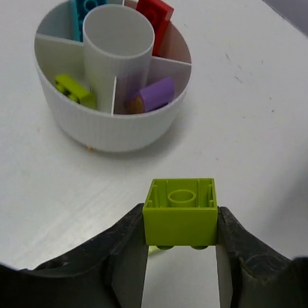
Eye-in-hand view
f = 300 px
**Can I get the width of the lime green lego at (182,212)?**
about 1.3in

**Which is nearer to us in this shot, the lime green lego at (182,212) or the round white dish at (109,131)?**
the lime green lego

